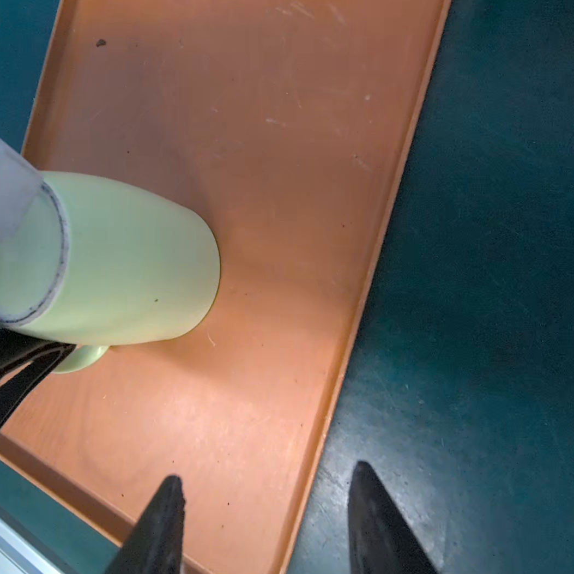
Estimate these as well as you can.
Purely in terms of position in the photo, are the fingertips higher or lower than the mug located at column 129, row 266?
Lower
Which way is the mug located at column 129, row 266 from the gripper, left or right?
Left
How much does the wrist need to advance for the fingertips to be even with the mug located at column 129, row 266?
Approx. 3.5 inches
